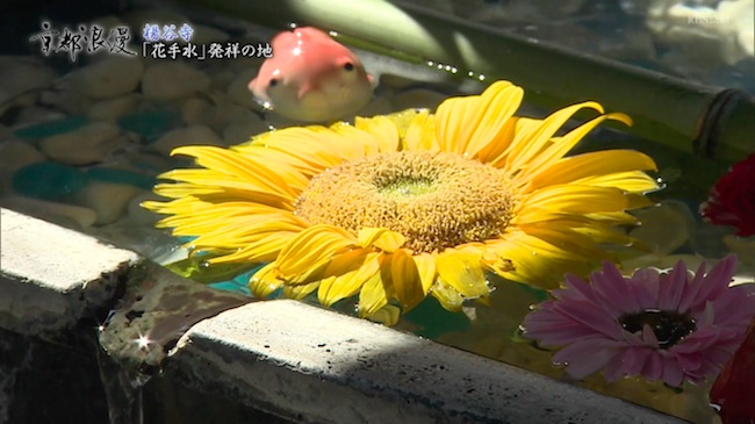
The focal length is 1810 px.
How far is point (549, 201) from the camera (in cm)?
51.0
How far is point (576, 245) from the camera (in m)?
0.498
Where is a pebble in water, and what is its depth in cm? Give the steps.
Position in the image: (84, 144)
Endpoints: (43, 151), (127, 137)
Apparent size = √((127 - 43)² + (151 - 137)²) = 85 px
Physical size ≈ 2.7 cm
Depth = focal length · physical size / apparent size = 1810 · 2.7 / 85 = 57.5 cm
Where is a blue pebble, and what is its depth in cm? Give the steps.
Position in the image: (48, 180)
Endpoints: (12, 181), (85, 179)
Apparent size = √((85 - 12)² + (181 - 179)²) = 73 px
Physical size ≈ 2.3 cm
Depth = focal length · physical size / apparent size = 1810 · 2.3 / 73 = 57.0 cm
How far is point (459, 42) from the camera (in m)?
0.626
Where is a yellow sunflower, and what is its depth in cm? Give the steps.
Position in the image: (409, 203)
Endpoints: (148, 207), (653, 186)
Apparent size = √((653 - 148)² + (207 - 186)²) = 505 px
Physical size ≈ 14.3 cm
Depth = focal length · physical size / apparent size = 1810 · 14.3 / 505 = 51.3 cm
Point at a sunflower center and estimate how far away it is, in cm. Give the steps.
Position in the image: (412, 198)
Endpoints: (301, 195), (512, 202)
Apparent size = √((512 - 301)² + (202 - 195)²) = 211 px
Physical size ≈ 6.0 cm
Depth = focal length · physical size / apparent size = 1810 · 6.0 / 211 = 51.5 cm
